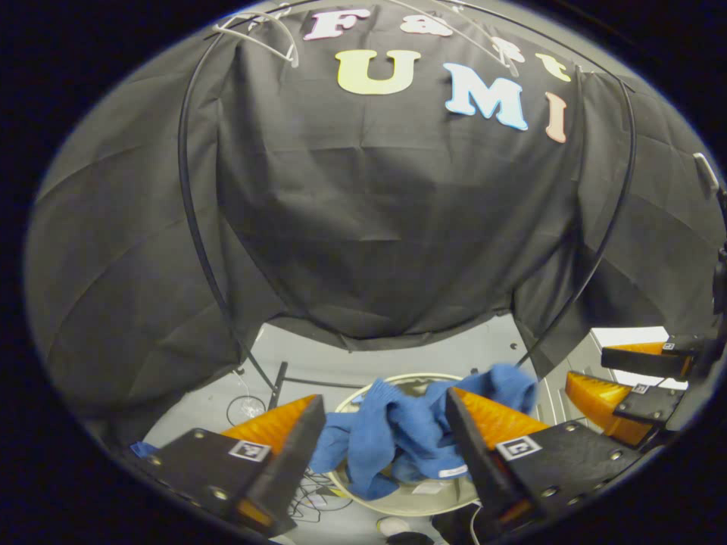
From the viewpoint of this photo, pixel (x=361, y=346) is 86.7 centimetres away.
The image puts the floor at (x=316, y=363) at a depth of 84.6 centimetres.
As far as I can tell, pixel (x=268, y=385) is 73.8 centimetres from the camera.
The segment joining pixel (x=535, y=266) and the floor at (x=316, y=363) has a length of 90.6 centimetres.
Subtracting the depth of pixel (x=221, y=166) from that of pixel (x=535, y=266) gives 15.7 centimetres.
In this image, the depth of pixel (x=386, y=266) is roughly 74.8 centimetres.
